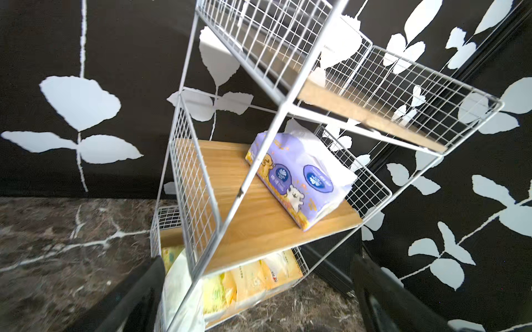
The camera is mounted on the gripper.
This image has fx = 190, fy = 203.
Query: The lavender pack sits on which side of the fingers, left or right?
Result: right
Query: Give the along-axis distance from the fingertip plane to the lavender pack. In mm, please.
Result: 137
